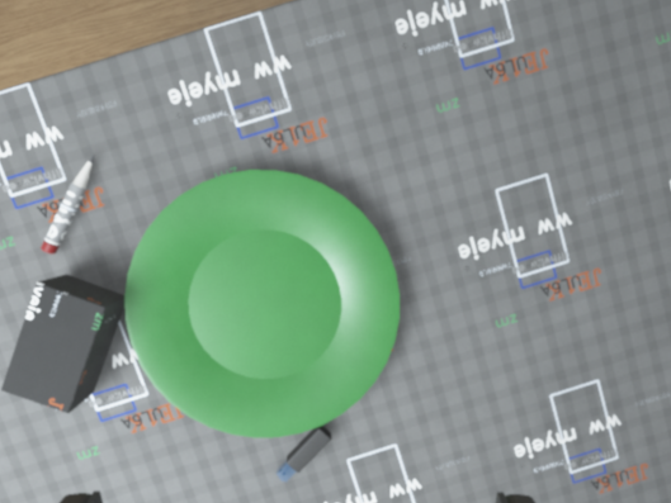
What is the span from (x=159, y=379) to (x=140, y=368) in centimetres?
2.6

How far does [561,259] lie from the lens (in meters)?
0.42

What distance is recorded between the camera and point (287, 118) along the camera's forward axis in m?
0.41

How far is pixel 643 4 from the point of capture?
0.41 m

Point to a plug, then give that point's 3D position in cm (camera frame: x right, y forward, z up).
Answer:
(303, 452), at (-2.7, 41.8, -17.2)

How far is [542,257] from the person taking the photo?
1.387 feet

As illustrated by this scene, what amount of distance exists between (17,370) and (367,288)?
27.4 centimetres

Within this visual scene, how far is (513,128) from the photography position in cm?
41.2

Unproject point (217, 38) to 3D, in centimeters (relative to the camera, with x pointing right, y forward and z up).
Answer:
(-9.3, 39.9, 16.8)

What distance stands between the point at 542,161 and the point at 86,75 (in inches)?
14.74

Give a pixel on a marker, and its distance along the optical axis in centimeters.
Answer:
[67, 210], 39.7 centimeters

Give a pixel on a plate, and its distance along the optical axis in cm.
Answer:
(261, 303), 41.5 cm

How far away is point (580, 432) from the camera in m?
0.44

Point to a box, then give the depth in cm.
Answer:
(64, 342), 37.3 cm

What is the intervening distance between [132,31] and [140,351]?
84.5 cm

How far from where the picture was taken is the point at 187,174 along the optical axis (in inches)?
16.05

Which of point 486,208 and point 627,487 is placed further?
point 627,487

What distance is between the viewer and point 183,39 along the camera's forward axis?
39.8 centimetres

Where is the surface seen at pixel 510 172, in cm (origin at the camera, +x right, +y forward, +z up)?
(14.7, 41.6, 6.6)
